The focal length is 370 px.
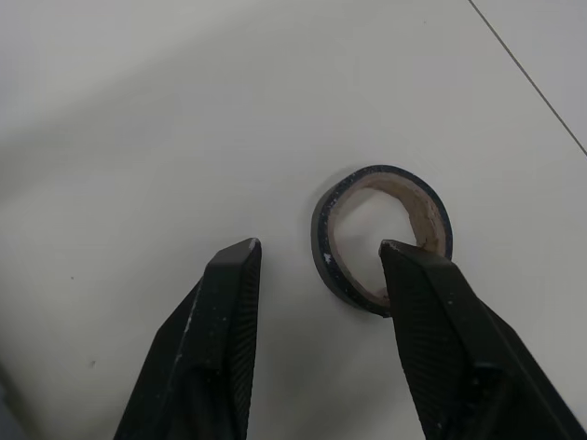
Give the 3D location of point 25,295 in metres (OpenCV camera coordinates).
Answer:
(-0.068, 0.019, 0.091)

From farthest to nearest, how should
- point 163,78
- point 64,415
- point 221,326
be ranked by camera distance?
point 163,78, point 64,415, point 221,326

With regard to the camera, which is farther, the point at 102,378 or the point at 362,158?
the point at 362,158

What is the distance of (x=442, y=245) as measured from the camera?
0.107 metres

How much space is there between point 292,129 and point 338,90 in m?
0.021

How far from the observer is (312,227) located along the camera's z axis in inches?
4.17

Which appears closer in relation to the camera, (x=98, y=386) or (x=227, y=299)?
(x=227, y=299)

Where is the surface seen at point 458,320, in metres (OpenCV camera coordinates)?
(0.029, 0.018, 0.063)

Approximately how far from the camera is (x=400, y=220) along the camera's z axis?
0.112m

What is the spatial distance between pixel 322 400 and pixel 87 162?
9.0 cm

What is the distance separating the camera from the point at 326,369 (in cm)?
9.7

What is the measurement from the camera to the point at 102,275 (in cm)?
9.5

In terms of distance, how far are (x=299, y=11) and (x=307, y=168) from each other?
0.181 feet

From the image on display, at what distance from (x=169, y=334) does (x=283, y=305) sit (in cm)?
4.2

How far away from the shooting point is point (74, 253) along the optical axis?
9.5cm

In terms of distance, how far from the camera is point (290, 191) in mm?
108

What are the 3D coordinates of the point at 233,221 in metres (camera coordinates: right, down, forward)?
(-0.017, 0.000, 0.104)

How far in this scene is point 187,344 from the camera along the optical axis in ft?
0.197

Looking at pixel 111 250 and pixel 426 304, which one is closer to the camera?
pixel 426 304

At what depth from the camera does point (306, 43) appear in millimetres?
120

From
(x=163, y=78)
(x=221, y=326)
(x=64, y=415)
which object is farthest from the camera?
(x=163, y=78)

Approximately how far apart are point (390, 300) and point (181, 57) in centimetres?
9.5

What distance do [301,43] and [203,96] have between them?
0.037 m
